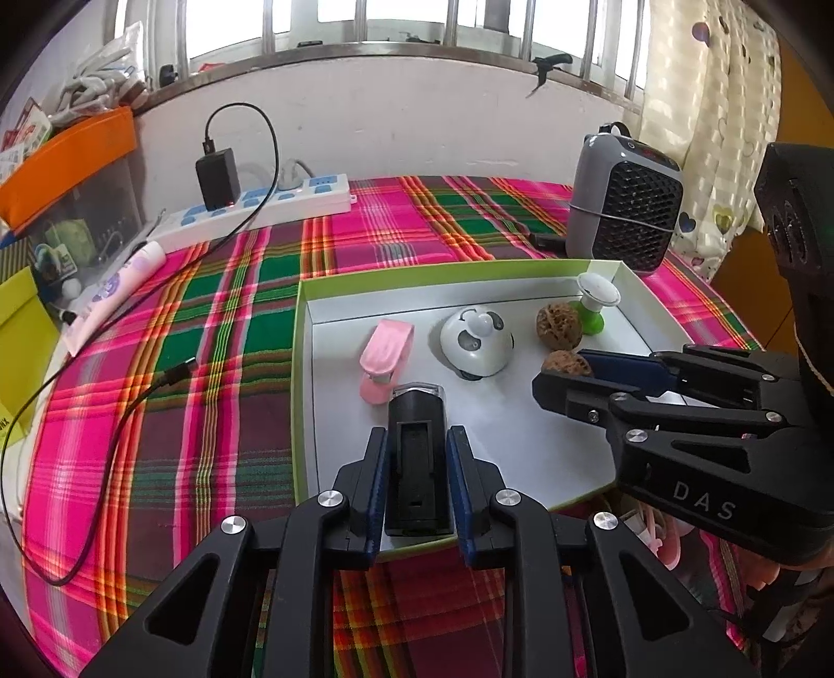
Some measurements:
The length of the pink clip seen at (383, 359) is about 4.5 cm.
Edge to edge, the pink clip seen at (383, 359) spans 2.0 cm.
Of the pink clip seen at (383, 359) and the grey heater seen at (626, 186), the one sitting further away is the grey heater.
